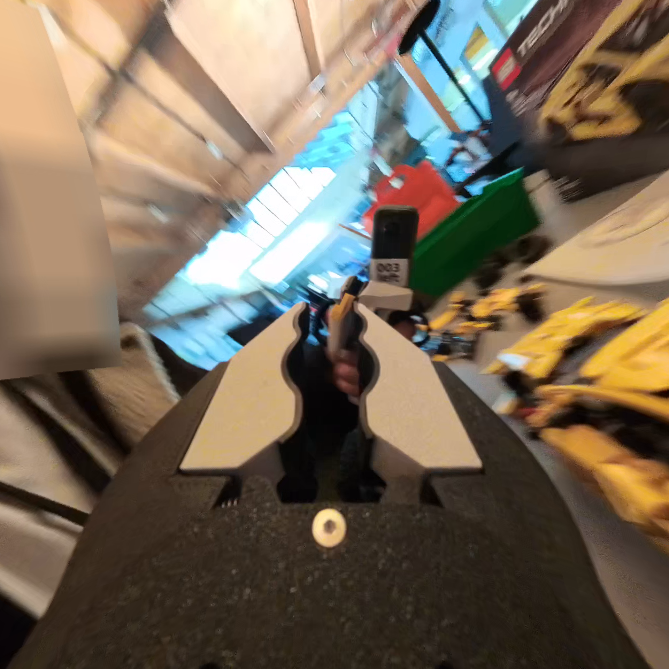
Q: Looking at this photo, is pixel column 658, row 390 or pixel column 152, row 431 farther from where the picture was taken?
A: pixel column 658, row 390
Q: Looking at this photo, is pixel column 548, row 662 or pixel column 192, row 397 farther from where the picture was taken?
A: pixel column 192, row 397
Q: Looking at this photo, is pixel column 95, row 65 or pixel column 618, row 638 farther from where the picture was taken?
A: pixel column 95, row 65
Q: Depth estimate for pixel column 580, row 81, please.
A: approx. 36.4 cm
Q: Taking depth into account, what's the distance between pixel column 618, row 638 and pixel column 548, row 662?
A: approx. 1.4 cm
